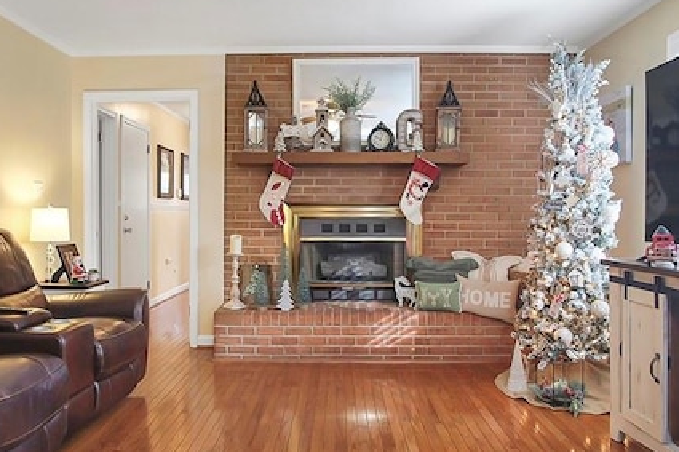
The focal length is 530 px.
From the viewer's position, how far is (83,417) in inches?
101

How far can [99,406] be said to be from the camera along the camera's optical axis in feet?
8.91

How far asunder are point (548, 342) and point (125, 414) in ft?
8.23

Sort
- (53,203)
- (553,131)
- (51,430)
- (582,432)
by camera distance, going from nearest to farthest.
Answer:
1. (51,430)
2. (582,432)
3. (553,131)
4. (53,203)

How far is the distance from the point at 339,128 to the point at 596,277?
2297 millimetres

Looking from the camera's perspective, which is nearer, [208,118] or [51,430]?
[51,430]

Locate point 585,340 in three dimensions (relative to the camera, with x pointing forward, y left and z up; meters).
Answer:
(3.18, -1.47, -0.69)

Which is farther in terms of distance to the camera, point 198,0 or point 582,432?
point 198,0

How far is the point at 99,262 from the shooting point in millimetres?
4929

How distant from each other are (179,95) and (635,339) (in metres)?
3.82

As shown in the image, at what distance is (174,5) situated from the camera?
11.7 ft

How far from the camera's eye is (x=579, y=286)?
318 cm

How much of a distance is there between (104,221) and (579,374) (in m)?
4.40

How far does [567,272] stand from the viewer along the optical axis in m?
3.21

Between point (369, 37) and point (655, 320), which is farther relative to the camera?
point (369, 37)

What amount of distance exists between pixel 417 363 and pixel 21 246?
2967 mm

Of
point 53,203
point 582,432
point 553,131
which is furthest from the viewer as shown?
point 53,203

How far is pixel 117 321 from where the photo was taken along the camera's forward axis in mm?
3029

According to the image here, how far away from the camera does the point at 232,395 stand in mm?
3238

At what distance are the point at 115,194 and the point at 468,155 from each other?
3.51m

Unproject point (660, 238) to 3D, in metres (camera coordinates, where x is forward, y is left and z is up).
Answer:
(2.36, -1.42, -0.06)

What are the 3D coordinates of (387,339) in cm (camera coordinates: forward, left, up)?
(403, -37, -87)

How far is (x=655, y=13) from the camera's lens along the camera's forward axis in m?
3.49
